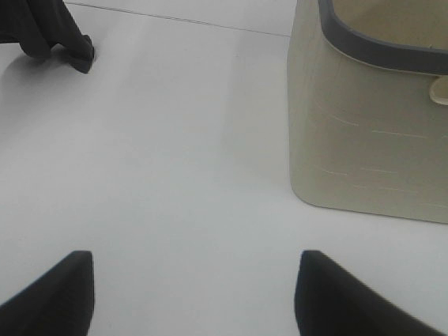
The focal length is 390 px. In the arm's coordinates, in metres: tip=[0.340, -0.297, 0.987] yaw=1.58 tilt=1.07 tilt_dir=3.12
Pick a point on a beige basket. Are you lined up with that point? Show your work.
Beige basket: pixel (369, 134)
Where the gripper would land, going straight down: below the picture
Error right in the picture ≈ 0.161 m
Error up in the picture ≈ 0.195 m
Picture right, in the arm's axes = (cos(yaw), sin(yaw)) = (cos(1.58), sin(1.58)) = (-0.009, 1.000)
Picture up, in the arm's axes = (-sin(yaw), cos(yaw)) = (-1.000, -0.009)
Move = error right * picture right + error up * picture up = 0.161 * (-0.009, 1.000) + 0.195 * (-1.000, -0.009) = (-0.196, 0.159) m
Target = tip + move = (0.340, -0.297) + (-0.196, 0.159) = (0.144, -0.138) m
Distance to move = sqrt((-0.196)^2 + 0.159^2) = 0.252 m
Lined up (within 0.02 m)? 0.252 >= 0.02, so no
